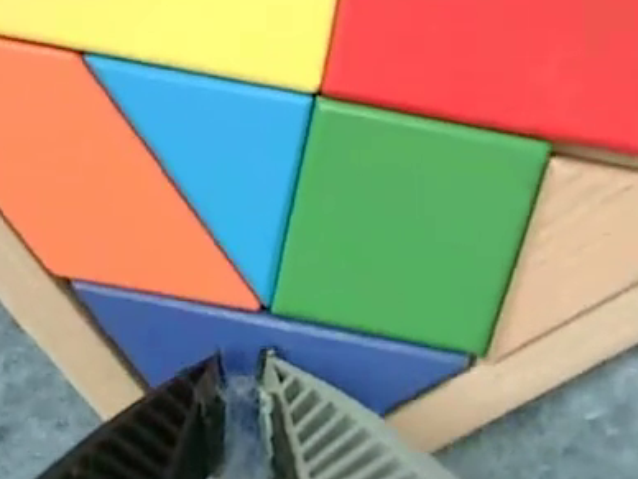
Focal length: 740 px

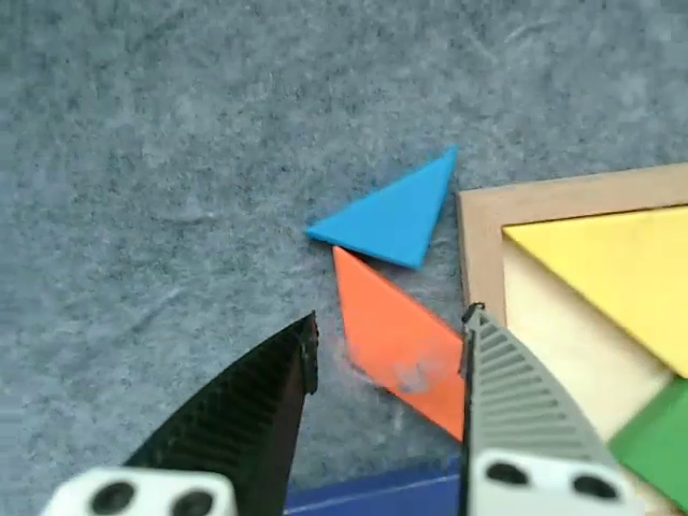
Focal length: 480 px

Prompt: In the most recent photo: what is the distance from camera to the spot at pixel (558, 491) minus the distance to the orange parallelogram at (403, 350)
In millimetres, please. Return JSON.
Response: {"result_mm": -69}

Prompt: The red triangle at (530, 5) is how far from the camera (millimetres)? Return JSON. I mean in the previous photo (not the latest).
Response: {"result_mm": 106}

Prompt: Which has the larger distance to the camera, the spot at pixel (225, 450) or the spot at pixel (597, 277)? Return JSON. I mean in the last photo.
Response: {"result": "spot at pixel (597, 277)"}

